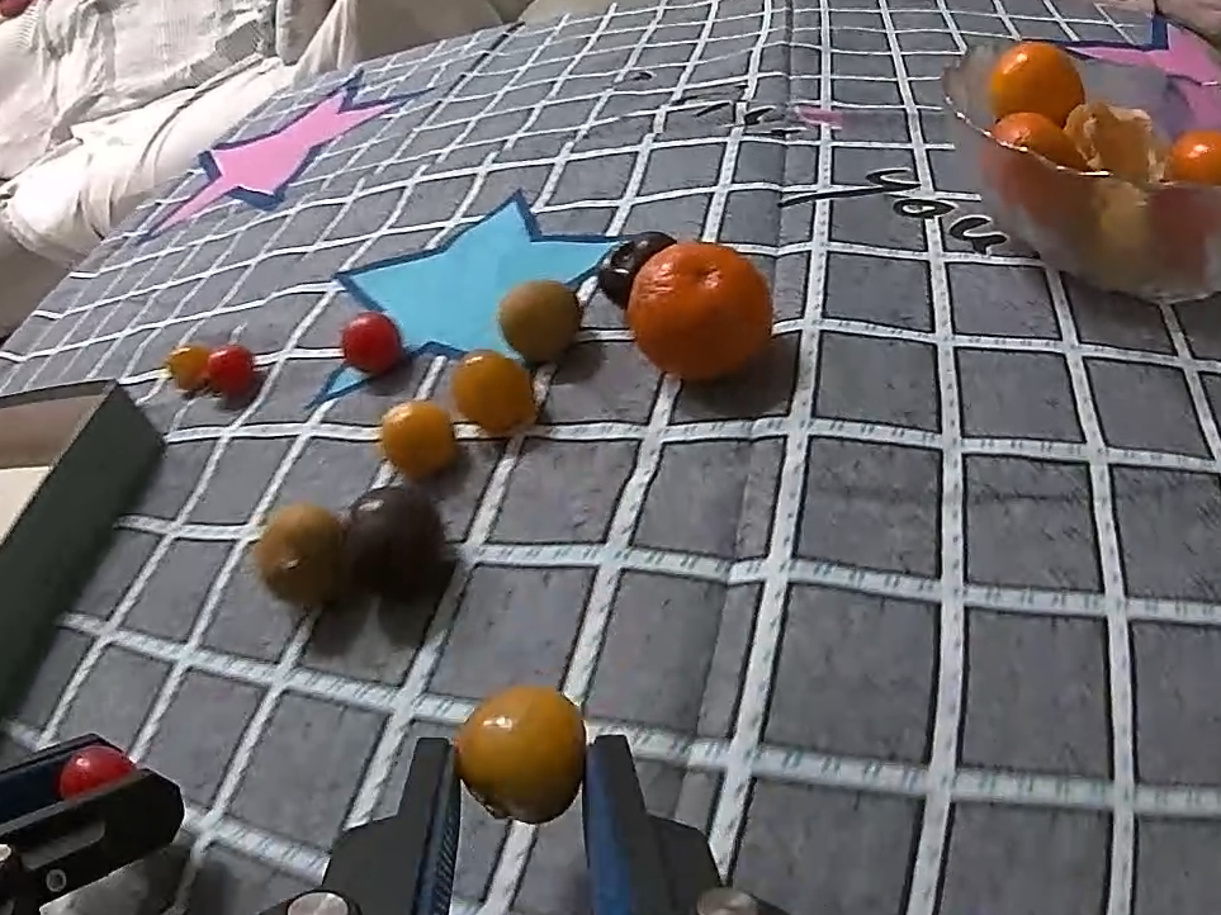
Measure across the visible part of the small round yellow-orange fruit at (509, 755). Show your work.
Physical span: about 2.0 cm
Endpoints: (455, 755), (585, 755)
Apparent span = 585 - 455 = 130 px
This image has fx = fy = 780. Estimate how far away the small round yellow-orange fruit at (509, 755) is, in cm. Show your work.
Depth = focal length * physical span / apparent span = 780 * 2.0 / 130 = 12.0 cm
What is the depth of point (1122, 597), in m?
0.130
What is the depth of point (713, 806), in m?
0.140
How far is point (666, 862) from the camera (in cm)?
8.6
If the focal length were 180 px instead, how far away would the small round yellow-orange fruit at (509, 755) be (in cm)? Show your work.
Depth = focal length * physical span / apparent span = 180 * 2.0 / 130 = 2.8 cm
